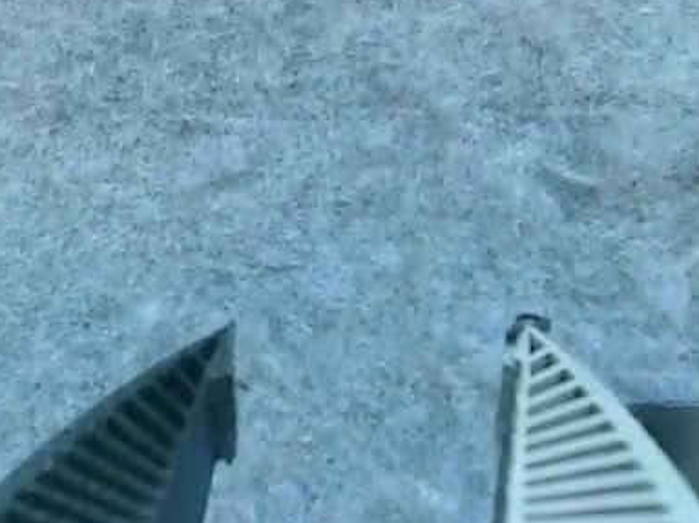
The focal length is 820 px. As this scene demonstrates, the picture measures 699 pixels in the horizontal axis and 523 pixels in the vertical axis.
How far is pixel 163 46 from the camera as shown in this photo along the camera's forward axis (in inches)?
7.94

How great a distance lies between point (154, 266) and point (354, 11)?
80 mm

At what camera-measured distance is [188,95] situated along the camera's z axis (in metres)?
0.199

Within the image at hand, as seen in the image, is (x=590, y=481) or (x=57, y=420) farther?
(x=57, y=420)

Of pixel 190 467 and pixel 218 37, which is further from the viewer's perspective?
pixel 218 37

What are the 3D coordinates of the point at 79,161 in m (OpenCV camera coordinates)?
(-0.066, -0.025, 0.197)

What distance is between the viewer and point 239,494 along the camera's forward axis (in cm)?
18.2

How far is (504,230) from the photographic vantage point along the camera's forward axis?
0.629 ft

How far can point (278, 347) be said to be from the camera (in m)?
0.188

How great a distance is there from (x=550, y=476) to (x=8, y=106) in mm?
162

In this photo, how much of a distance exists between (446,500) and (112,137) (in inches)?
4.51

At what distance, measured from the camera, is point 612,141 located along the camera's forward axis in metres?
0.195

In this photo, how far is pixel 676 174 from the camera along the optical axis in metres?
0.194

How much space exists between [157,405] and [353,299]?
89 millimetres

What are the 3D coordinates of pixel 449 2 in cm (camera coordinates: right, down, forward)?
(2.5, -6.4, 20.2)

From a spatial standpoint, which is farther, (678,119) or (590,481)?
(678,119)

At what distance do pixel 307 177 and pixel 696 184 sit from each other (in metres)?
0.088

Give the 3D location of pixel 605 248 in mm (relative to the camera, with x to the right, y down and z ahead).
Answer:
(57, -3, 191)

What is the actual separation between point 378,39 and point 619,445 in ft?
0.418

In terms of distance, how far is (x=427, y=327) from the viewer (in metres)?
0.188

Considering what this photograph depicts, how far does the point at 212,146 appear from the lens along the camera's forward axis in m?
0.196
